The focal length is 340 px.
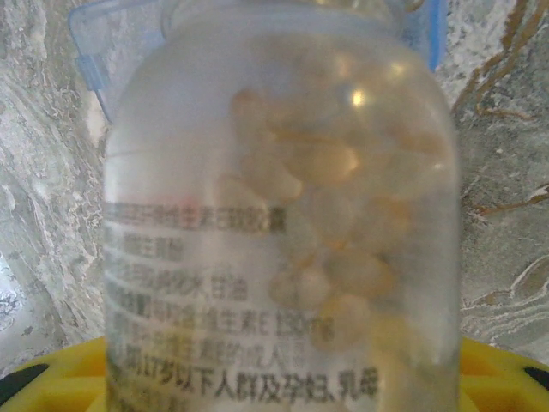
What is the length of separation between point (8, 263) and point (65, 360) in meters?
0.419

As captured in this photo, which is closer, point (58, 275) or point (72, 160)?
point (72, 160)

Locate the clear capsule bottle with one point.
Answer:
[283, 215]

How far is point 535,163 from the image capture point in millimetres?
74

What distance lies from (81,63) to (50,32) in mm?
20

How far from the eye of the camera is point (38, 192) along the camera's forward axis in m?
0.233

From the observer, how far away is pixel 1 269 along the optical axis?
1.290ft

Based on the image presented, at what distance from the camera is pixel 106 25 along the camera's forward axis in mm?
122

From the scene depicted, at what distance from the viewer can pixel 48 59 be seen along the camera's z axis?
0.496 ft

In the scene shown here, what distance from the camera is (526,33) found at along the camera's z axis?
6.5cm

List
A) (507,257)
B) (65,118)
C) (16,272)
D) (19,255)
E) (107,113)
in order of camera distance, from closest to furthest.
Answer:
(507,257) < (107,113) < (65,118) < (19,255) < (16,272)

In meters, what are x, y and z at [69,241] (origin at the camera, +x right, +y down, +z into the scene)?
(-0.154, 0.026, 0.246)

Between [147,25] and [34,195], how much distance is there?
189 mm

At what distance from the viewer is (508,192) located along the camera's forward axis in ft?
0.262

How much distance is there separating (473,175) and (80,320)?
0.376 metres

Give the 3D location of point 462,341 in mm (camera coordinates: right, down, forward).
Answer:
(40, 29, 72)

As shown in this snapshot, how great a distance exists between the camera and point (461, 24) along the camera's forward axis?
6.9 cm

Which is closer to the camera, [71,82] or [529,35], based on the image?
[529,35]
